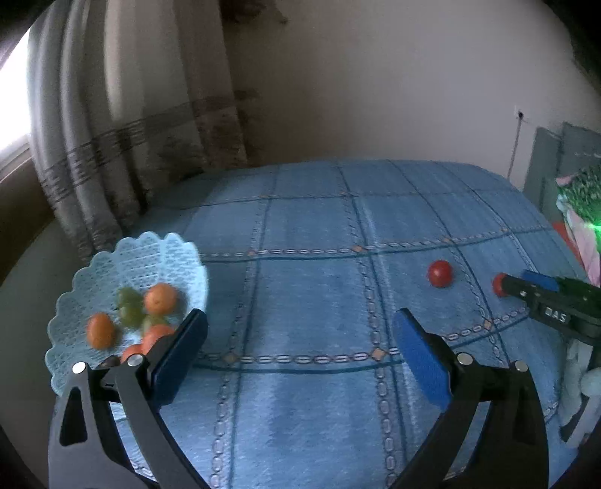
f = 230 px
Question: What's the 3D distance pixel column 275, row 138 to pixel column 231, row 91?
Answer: Best guess: 462 mm.

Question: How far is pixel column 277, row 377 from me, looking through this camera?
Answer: Depth: 165 mm.

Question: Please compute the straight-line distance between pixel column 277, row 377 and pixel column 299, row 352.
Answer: 29 mm

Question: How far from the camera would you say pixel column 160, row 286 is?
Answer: About 198 mm from the camera.

